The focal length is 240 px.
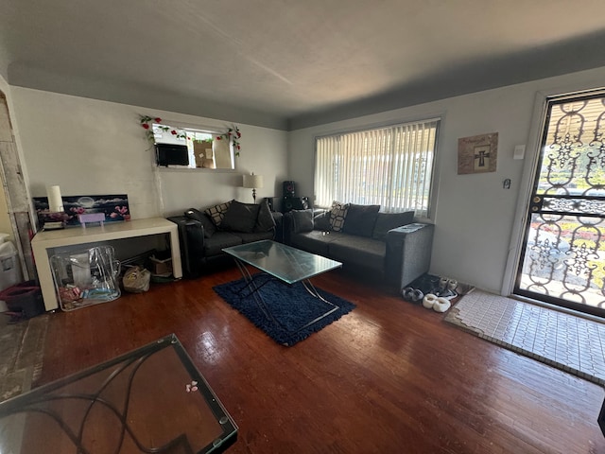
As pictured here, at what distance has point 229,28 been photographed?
1768 millimetres

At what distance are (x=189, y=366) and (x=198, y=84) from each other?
3002 mm

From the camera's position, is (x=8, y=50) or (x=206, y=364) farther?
(x=8, y=50)

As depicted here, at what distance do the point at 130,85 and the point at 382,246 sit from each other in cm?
368

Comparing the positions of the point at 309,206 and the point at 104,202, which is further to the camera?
the point at 309,206

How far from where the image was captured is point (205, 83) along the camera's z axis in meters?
2.84

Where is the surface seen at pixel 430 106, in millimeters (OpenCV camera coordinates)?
(1533, -1443, 2852)

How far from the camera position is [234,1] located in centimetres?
148

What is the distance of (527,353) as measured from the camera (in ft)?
5.79

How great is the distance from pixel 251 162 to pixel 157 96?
5.23ft

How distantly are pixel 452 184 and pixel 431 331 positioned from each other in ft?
5.57

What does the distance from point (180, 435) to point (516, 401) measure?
71.6 inches

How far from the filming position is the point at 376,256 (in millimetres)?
2688

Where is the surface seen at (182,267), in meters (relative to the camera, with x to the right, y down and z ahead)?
(-1.56, 0.53, 3.12)

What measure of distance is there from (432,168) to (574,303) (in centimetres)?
189

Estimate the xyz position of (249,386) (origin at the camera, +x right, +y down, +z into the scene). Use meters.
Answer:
(-0.33, 0.99, 1.48)

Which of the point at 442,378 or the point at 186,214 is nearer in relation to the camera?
the point at 442,378

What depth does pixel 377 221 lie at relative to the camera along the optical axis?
3.30 m

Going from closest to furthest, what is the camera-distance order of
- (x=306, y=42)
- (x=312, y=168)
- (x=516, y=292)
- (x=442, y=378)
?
(x=442, y=378) < (x=306, y=42) < (x=516, y=292) < (x=312, y=168)

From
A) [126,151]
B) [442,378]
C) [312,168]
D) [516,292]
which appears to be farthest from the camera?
[312,168]

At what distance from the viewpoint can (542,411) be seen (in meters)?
1.33

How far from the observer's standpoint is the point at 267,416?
129 centimetres

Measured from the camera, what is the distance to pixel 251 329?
2.03 m
